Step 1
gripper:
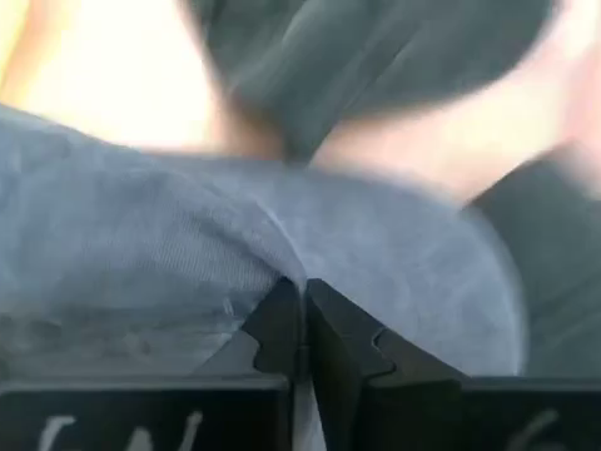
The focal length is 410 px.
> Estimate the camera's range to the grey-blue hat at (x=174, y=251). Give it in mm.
123 millimeters
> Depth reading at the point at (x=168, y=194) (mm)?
128 millimeters
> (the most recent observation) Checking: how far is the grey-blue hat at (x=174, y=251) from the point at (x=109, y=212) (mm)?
28 millimeters
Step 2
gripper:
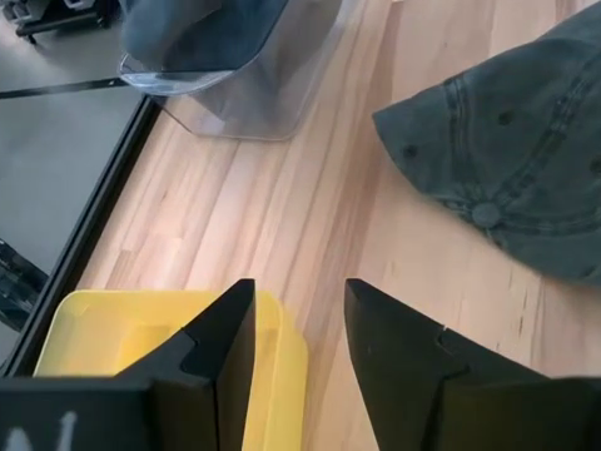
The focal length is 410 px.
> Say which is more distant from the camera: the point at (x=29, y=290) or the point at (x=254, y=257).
The point at (x=29, y=290)
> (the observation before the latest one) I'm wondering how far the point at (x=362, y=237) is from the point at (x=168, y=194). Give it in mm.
65 millimeters
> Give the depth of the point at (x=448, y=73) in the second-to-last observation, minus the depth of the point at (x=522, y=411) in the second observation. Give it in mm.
170 millimeters
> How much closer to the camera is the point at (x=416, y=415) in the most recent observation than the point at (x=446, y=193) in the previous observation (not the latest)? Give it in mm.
137 millimeters
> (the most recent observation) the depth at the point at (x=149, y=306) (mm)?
294 millimeters
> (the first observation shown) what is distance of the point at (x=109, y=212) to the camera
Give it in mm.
130 millimeters
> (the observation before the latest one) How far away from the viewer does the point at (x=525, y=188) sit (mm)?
203 millimeters
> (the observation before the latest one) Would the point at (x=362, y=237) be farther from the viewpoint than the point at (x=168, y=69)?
No
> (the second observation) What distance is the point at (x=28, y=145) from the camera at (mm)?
2341 millimeters
